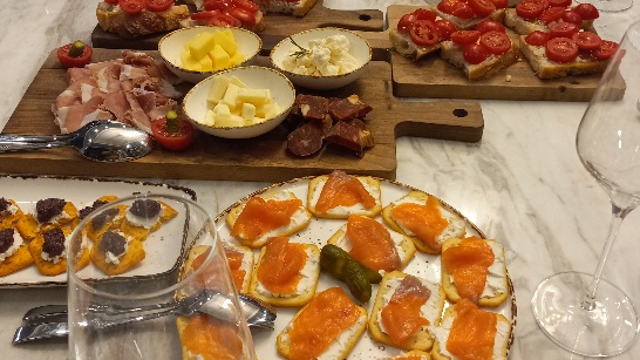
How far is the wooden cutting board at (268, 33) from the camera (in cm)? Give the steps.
Edge pixels: (92, 46), (383, 20)
True size ≈ 35.4 cm
Apparent size = √((383 - 92)² + (46 - 20)²) = 292 px
Focal length ≈ 750 px
Depth = focal length × true size / apparent size = 750 × 35.4 / 292 = 90.9 cm
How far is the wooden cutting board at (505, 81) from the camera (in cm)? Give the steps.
Edge pixels: (386, 20), (598, 86)
True size ≈ 25.4 cm
Apparent size = √((598 - 386)² + (86 - 20)²) = 222 px
Depth = focal length × true size / apparent size = 750 × 25.4 / 222 = 85.8 cm
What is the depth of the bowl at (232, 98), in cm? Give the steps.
Edge pixels: (185, 116), (294, 89)
True size ≈ 11.0 cm
Apparent size = √((294 - 185)² + (116 - 89)²) = 112 px
Depth = focal length × true size / apparent size = 750 × 11.0 / 112 = 73.7 cm
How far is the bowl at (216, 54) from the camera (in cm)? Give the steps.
Edge pixels: (167, 68), (257, 35)
True size ≈ 9.8 cm
Apparent size = √((257 - 167)² + (68 - 35)²) = 96 px
Depth = focal length × true size / apparent size = 750 × 9.8 / 96 = 76.6 cm
